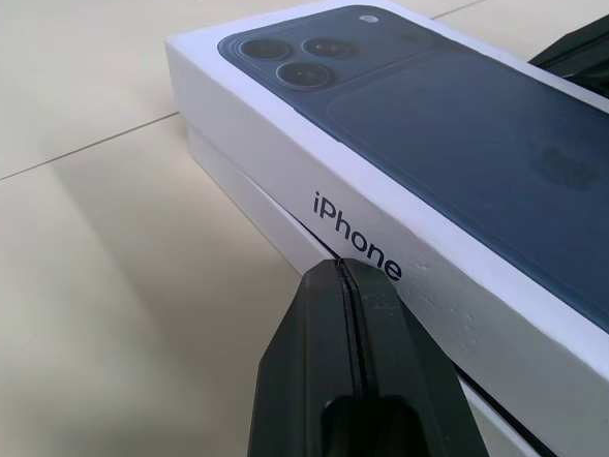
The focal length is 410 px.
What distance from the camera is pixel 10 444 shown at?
0.298 ft

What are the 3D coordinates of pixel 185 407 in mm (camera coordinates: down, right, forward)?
(45, -30, 100)

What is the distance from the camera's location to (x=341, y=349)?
6.7cm

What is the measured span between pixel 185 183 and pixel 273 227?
1.76 inches

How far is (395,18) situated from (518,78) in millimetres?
54

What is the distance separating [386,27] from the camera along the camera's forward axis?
0.489 ft

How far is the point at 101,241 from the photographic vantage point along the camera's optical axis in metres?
0.131

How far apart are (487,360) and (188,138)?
126mm

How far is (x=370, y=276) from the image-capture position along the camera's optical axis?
0.292 ft

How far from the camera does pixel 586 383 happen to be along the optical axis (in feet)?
0.212

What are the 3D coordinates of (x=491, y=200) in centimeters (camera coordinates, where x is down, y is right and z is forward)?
(-0.6, 4.0, 8.7)

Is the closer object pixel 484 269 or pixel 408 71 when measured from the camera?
pixel 484 269

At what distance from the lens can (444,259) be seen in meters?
0.076

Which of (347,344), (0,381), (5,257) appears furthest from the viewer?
(5,257)

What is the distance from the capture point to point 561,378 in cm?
6.7

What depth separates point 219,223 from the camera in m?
0.140

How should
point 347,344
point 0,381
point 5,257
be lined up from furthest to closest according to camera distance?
point 5,257
point 0,381
point 347,344

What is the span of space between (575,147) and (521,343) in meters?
0.064

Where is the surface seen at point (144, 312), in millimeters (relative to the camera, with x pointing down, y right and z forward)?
(24, -46, 116)

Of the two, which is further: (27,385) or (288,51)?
(288,51)

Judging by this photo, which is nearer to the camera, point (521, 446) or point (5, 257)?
point (521, 446)

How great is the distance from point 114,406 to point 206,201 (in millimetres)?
73

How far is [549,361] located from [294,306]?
46 mm
